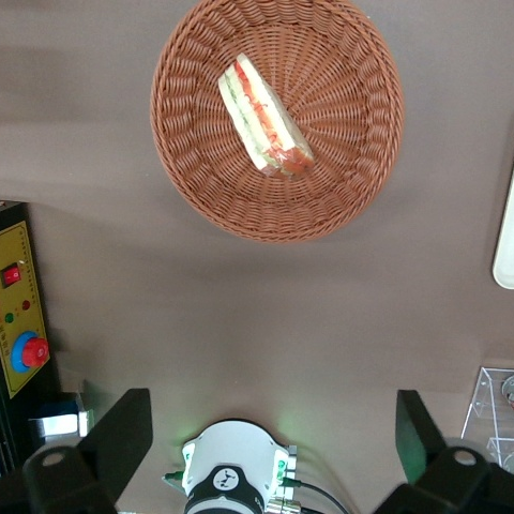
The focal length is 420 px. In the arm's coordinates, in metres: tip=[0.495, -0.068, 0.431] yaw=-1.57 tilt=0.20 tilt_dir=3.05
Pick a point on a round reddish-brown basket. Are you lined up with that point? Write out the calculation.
Round reddish-brown basket: pixel (318, 50)
Spot straight below the gripper: (302, 190)
Offset right in the picture ≈ 0.021 m
Offset up in the picture ≈ 0.167 m
Picture right, in the arm's axes = (cos(yaw), sin(yaw)) = (cos(-1.57), sin(-1.57)) = (0.001, -1.000)
Picture up, in the arm's axes = (-sin(yaw), cos(yaw)) = (1.000, 0.001)
Move = offset right × picture right + offset up × picture up = 0.021 × (0.001, -1.000) + 0.167 × (1.000, 0.001) = (0.167, -0.021) m
New position = tip + move = (0.495, -0.068) + (0.167, -0.021) = (0.662, -0.089) m
Length of the move = √(0.167² + (-0.021)²) = 0.168 m
Lined up (within 0.02 m)? 0.168 ≥ 0.02, so no
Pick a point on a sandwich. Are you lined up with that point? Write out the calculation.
Sandwich: pixel (277, 149)
Spot straight below the gripper: (302, 190)
Offset right in the picture ≈ -0.022 m
Offset up in the picture ≈ 0.065 m
Picture right, in the arm's axes = (cos(yaw), sin(yaw)) = (cos(-1.57), sin(-1.57)) = (0.001, -1.000)
Picture up, in the arm's axes = (-sin(yaw), cos(yaw)) = (1.000, 0.001)
Move = offset right × picture right + offset up × picture up = -0.022 × (0.001, -1.000) + 0.065 × (1.000, 0.001) = (0.065, 0.022) m
New position = tip + move = (0.495, -0.068) + (0.065, 0.022) = (0.560, -0.046) m
Length of the move = √(0.065² + 0.022²) = 0.069 m
Lined up (within 0.02 m)? 0.069 ≥ 0.02, so no
